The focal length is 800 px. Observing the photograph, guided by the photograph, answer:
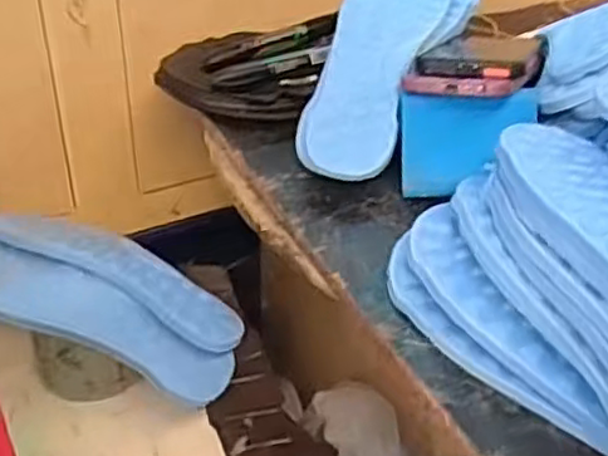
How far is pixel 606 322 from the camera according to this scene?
1.222 feet

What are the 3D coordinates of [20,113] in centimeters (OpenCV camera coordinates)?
(-22.7, -9.1, 65.4)

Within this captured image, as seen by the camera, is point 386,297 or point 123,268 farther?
point 123,268

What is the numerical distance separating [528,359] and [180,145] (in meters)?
0.431

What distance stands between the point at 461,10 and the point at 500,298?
307 mm

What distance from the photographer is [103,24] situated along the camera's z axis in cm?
65.1

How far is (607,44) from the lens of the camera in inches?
21.57

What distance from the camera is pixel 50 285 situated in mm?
582

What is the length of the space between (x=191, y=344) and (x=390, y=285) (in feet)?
0.541

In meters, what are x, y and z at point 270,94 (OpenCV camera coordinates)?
(-0.026, -0.104, 0.627)

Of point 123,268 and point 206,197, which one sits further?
point 206,197

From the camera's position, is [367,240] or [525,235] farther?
[367,240]

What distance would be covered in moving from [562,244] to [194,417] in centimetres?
35.2

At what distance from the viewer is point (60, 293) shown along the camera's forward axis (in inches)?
22.84

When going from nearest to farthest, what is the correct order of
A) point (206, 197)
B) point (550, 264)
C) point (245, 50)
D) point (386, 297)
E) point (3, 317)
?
point (550, 264), point (386, 297), point (3, 317), point (245, 50), point (206, 197)

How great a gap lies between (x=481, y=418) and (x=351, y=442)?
0.231 meters

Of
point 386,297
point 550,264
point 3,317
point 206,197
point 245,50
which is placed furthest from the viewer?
point 206,197

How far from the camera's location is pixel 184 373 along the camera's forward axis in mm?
567

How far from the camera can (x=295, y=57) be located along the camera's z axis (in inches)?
25.18

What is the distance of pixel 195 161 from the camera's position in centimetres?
75.8

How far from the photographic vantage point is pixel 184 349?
567mm

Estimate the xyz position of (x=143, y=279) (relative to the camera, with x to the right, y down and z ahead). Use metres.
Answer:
(-0.117, 0.038, 0.588)

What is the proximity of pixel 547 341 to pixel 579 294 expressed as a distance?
34 mm
